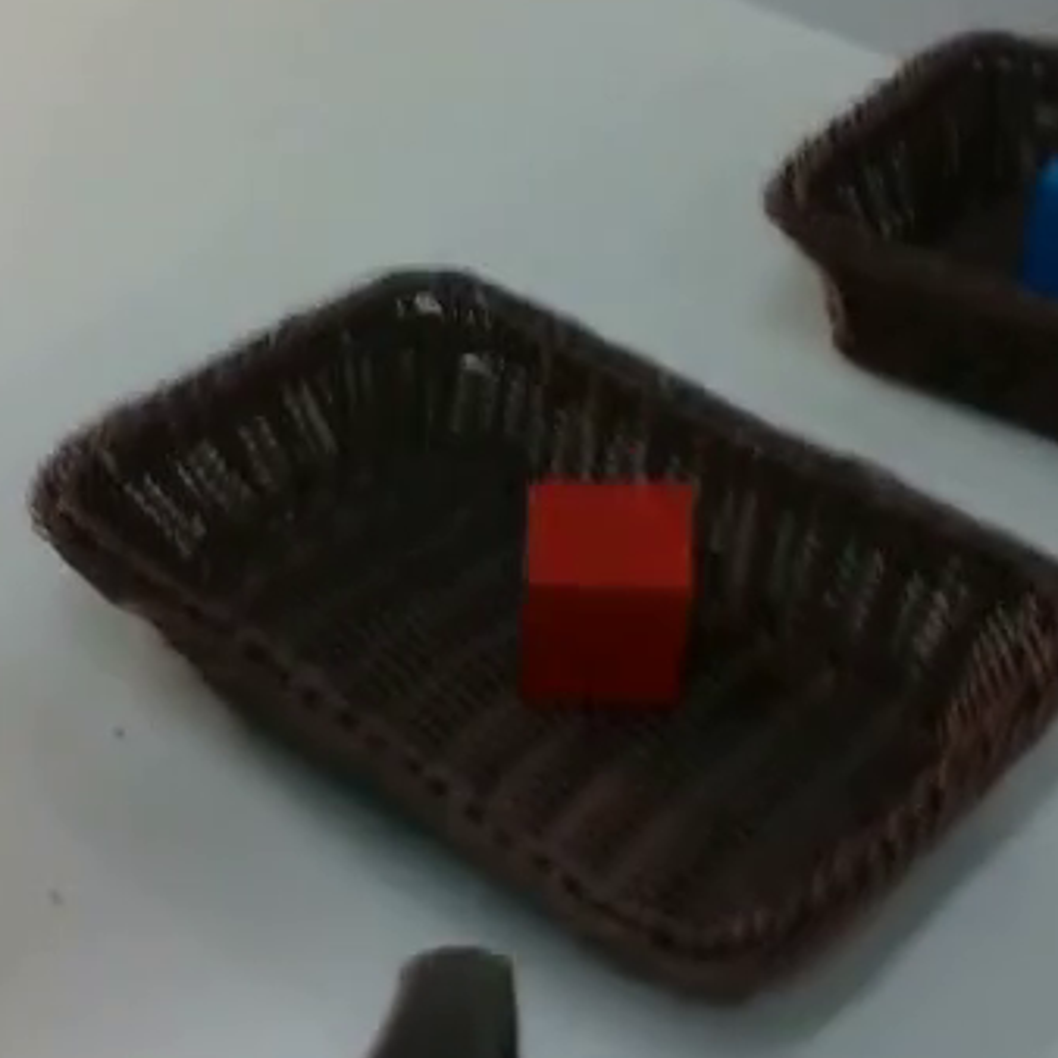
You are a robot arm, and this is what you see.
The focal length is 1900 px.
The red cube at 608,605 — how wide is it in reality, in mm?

Around 47 mm across.

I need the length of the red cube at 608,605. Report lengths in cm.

About 6.5 cm, I think.

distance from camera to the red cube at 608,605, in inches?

It's roughly 21.6 in from the lens.

